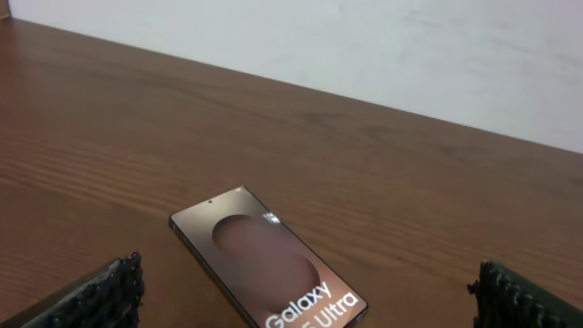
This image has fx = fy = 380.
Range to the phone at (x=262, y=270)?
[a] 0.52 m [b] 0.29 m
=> [b]
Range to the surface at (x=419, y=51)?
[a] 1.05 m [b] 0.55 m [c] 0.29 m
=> [b]
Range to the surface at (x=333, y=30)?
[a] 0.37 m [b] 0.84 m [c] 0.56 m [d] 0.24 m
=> [c]
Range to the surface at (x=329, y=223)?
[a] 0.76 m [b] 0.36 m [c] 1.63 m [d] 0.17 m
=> [b]
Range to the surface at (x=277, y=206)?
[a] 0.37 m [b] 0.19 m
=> [a]
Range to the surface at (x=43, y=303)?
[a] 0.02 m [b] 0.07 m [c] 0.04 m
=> [b]
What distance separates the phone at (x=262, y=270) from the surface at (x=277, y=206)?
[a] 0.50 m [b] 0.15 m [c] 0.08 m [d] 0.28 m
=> [c]
